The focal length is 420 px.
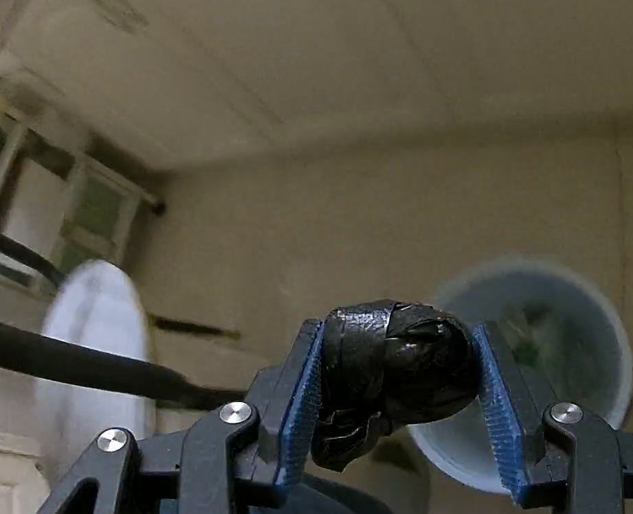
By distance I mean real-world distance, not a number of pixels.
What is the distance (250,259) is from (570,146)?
742 millimetres

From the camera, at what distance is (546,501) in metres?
0.061

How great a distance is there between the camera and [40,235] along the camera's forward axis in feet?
3.349

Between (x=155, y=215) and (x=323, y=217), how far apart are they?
2.228 feet

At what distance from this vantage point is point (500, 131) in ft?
2.326

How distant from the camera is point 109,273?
0.513m

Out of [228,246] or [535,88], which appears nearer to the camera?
[535,88]

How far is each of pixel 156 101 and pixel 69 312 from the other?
20.60 inches

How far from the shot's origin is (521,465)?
65 mm

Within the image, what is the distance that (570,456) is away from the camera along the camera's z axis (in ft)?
0.205

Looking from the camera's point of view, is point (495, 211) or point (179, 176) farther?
point (179, 176)

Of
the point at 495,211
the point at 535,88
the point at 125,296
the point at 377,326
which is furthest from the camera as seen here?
the point at 495,211

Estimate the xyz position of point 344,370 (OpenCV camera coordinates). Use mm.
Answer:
(7, 31, 111)

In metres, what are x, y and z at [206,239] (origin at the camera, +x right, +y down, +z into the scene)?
(-0.300, -0.043, 1.127)

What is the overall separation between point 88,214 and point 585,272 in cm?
125.4

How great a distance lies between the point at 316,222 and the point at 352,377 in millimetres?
823

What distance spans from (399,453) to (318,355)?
25.87 inches

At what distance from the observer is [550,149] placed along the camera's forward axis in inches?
26.33

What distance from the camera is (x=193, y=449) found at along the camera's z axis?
73 mm

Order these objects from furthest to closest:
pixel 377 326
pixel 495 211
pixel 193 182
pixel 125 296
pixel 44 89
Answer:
pixel 193 182, pixel 44 89, pixel 495 211, pixel 125 296, pixel 377 326

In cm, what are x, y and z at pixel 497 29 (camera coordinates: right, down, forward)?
(23.6, -31.2, 47.6)

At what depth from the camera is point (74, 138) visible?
1041mm
